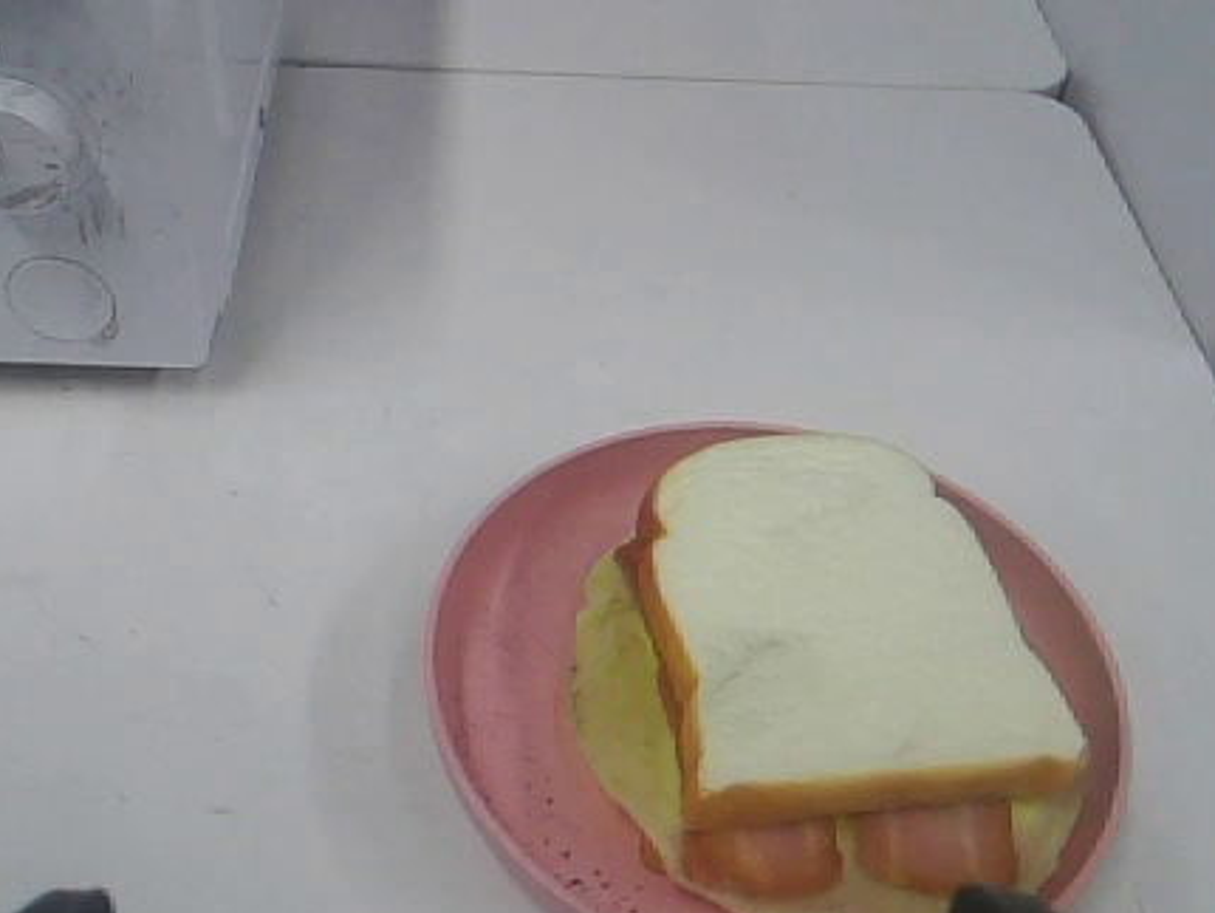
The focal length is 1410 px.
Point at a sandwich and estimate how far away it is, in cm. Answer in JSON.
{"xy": [834, 741], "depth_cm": 37.5}
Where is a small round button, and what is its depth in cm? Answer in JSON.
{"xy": [63, 298], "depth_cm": 48.8}
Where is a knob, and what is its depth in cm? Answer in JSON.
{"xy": [12, 139], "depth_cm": 42.5}
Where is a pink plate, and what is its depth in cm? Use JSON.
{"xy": [510, 595], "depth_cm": 45.4}
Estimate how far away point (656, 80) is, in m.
0.691
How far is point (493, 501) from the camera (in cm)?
45.4
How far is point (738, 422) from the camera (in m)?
0.536
